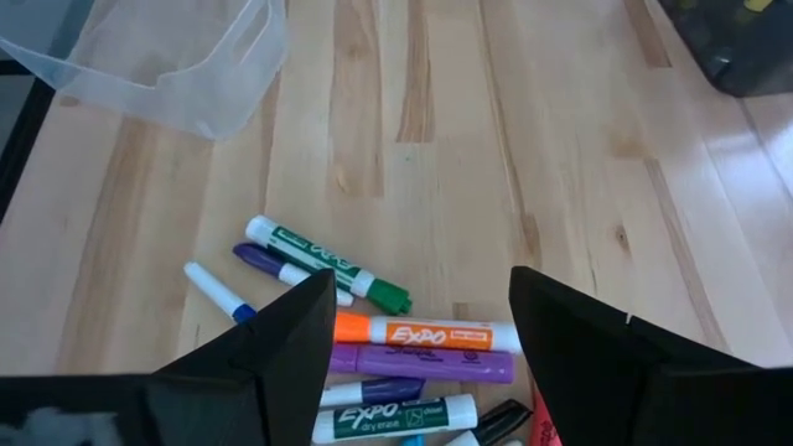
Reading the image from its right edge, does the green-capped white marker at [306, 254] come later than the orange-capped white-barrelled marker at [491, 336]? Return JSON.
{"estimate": "yes"}
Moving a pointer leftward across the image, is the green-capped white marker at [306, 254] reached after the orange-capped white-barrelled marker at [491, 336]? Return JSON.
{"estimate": "yes"}
